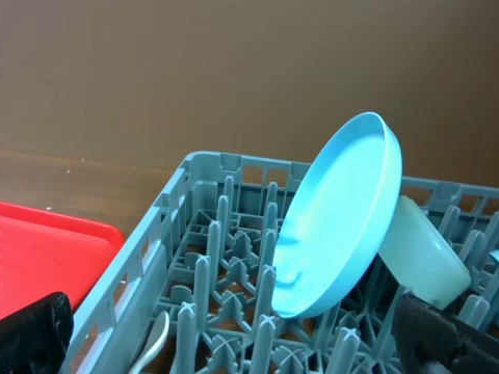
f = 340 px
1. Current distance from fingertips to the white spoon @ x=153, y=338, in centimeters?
22 centimeters
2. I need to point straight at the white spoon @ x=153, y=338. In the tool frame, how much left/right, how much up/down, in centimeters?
left by 7 centimeters, then down by 16 centimeters
